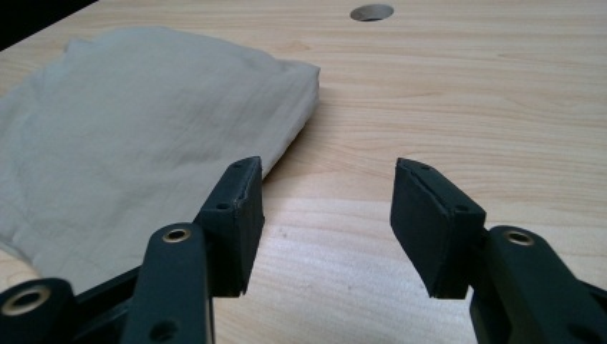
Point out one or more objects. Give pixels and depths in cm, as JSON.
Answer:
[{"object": "cloth", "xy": [135, 121], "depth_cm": 19.2}]

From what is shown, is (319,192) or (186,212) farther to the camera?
(319,192)

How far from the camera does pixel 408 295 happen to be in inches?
5.63

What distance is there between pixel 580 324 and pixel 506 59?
26.9 cm

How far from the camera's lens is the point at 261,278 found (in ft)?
0.526

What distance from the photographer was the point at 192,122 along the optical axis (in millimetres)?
193

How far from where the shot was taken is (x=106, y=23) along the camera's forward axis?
0.495m

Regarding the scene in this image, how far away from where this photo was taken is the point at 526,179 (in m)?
0.175

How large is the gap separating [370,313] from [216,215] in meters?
0.101

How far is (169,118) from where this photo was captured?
0.629 feet

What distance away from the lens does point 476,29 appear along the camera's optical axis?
0.971 ft

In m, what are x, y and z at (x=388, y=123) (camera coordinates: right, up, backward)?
(0.062, 0.034, -0.225)

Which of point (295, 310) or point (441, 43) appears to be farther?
point (441, 43)

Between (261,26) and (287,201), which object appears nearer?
(287,201)

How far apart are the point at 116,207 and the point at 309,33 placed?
0.272 meters

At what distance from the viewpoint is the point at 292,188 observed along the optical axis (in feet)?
0.650

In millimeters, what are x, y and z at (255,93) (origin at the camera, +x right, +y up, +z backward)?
(-31, 51, -202)

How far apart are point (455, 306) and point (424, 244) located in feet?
0.251
